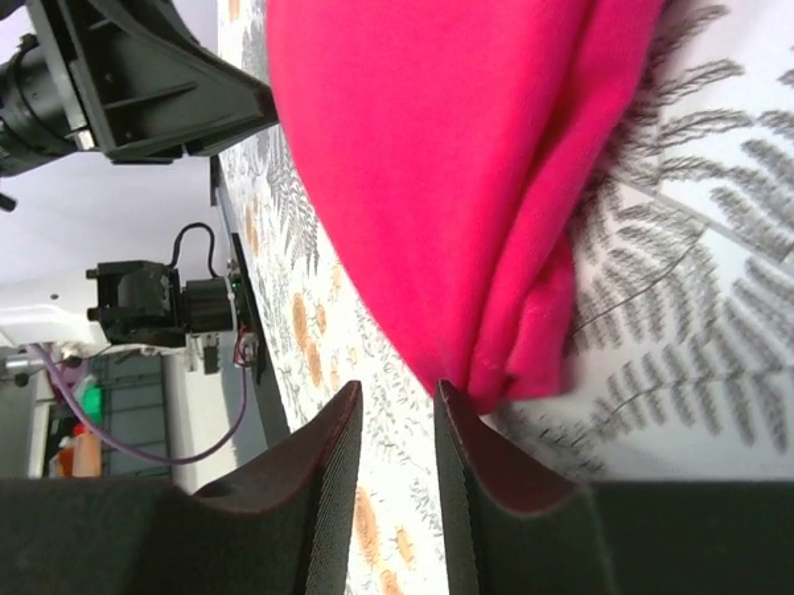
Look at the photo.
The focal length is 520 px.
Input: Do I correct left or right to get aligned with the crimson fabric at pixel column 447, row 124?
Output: right
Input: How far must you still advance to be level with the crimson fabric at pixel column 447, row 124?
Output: 24 mm
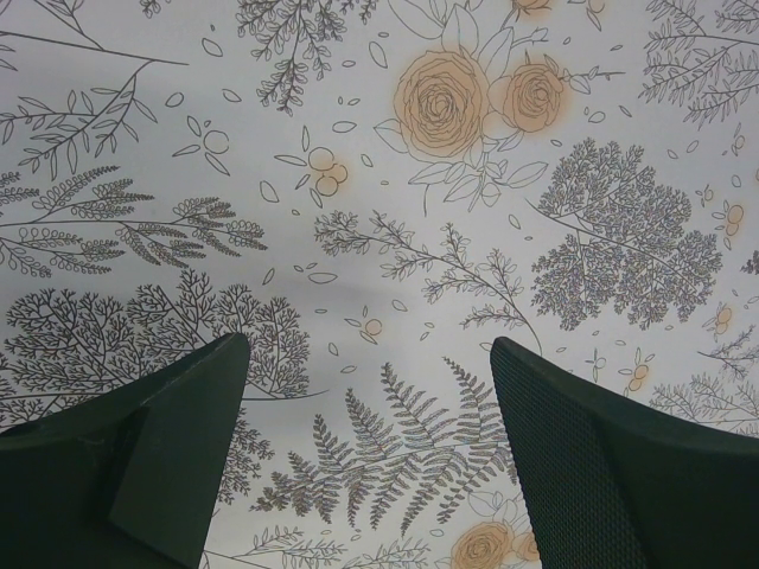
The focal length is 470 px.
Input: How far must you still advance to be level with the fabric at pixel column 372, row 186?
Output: 63 mm
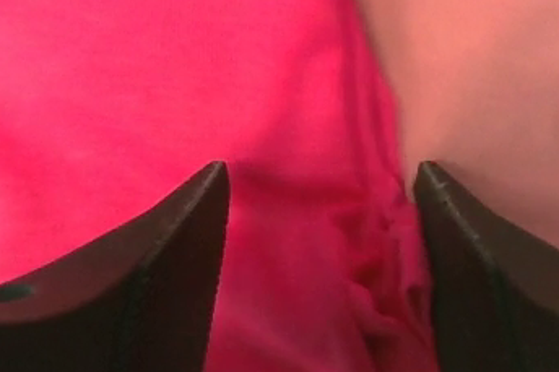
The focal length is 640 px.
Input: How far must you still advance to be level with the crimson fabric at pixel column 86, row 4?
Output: 36 mm
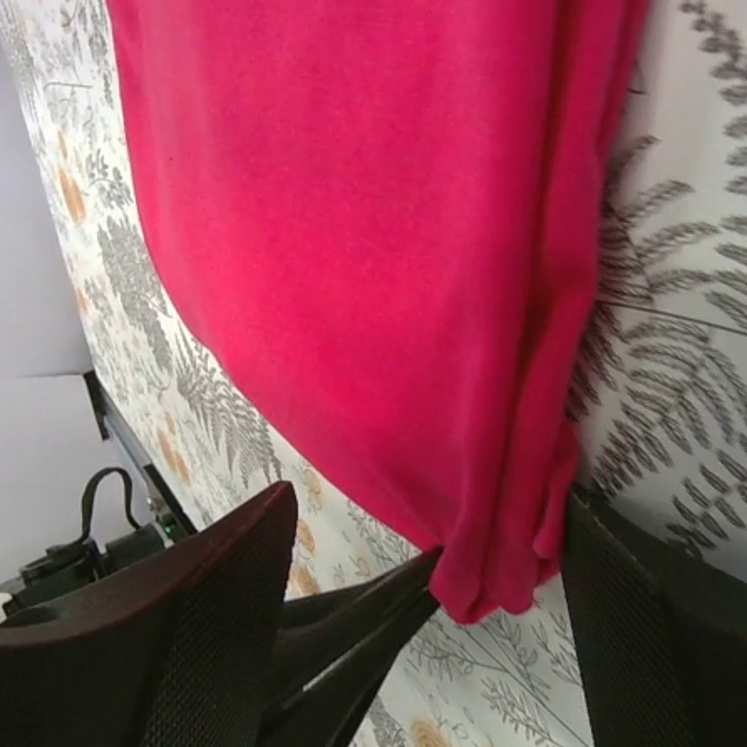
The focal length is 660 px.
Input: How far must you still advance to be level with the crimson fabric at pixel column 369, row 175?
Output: 39 mm
